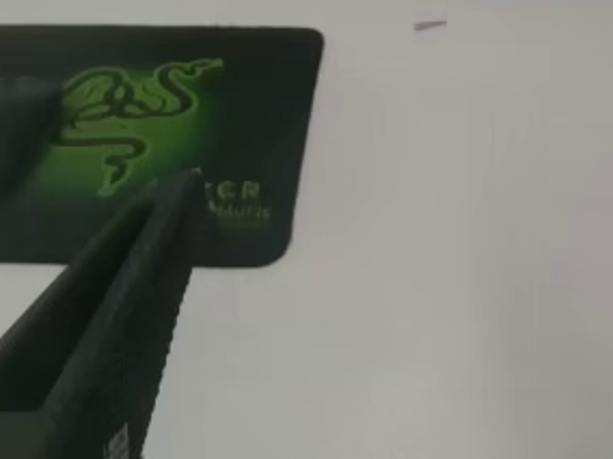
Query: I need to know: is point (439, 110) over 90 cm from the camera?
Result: nope
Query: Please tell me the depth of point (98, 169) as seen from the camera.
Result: 46.5 cm
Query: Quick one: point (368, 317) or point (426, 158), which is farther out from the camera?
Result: point (426, 158)
